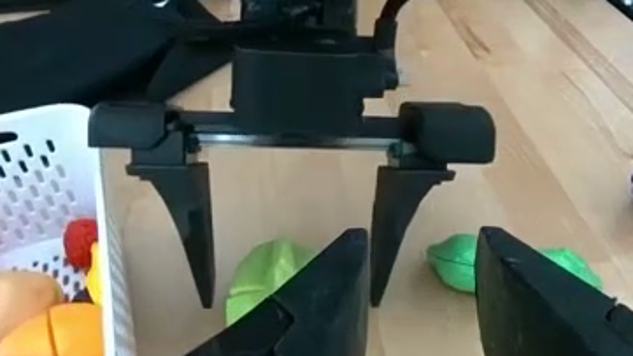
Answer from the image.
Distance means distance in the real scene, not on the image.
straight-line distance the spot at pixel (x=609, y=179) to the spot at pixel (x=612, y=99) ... 0.110 m.
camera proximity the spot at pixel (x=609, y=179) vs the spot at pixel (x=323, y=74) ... The spot at pixel (x=323, y=74).
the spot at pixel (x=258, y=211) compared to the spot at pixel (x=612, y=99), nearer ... The spot at pixel (x=258, y=211).
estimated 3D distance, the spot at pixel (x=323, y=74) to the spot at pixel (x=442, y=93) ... 0.282 m.
